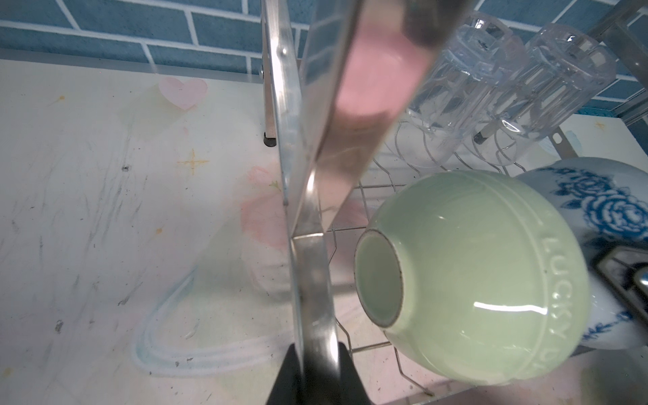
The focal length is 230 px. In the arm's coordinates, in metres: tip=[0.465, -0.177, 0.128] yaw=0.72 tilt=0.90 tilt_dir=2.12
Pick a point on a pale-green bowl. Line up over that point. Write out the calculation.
Pale-green bowl: pixel (473, 273)
Going straight down, the gripper lands at: (284, 341)
Offset right in the image ≈ 0.060 m
Offset up in the image ≈ 0.027 m
Image right, in the arm's axes = (cos(yaw), sin(yaw)) = (cos(0.72), sin(0.72)) = (0.752, 0.659)
Image up, in the arm's axes = (-sin(yaw), cos(yaw)) = (-0.659, 0.752)
Move = offset right × image right + offset up × image up = 0.060 × (0.752, 0.659) + 0.027 × (-0.659, 0.752) = (0.027, 0.060) m
New position = tip + move = (0.465, -0.177) + (0.027, 0.060) = (0.492, -0.117) m
Length of the move = √(0.027² + 0.060²) = 0.066 m
Lined up before the move (within 0.02 m)? 0.066 ≥ 0.02, so no
